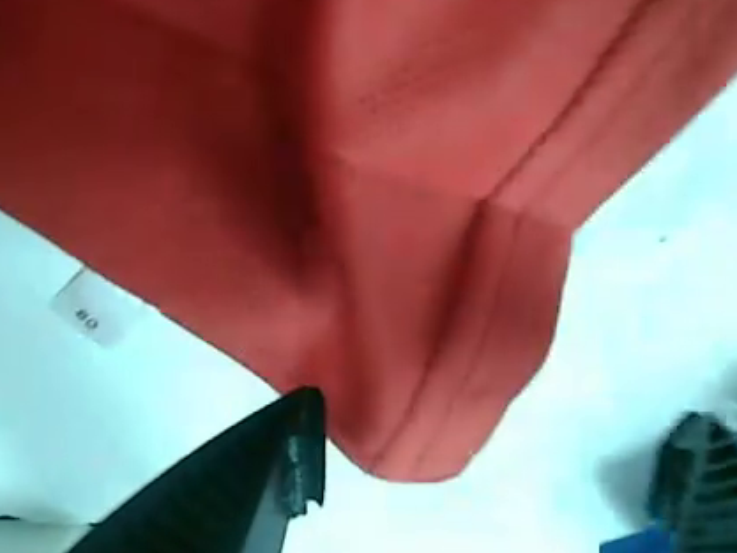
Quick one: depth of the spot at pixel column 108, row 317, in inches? Looks like 7.2 inches.
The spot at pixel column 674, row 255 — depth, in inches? Approximately 5.7 inches.
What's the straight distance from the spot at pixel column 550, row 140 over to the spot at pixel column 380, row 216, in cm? I get 3.3 centimetres.
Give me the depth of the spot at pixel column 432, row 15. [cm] It's about 12.4 centimetres away.
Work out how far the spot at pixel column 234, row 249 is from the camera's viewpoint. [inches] Estimated at 6.2 inches.
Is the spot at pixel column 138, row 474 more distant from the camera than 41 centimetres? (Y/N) N
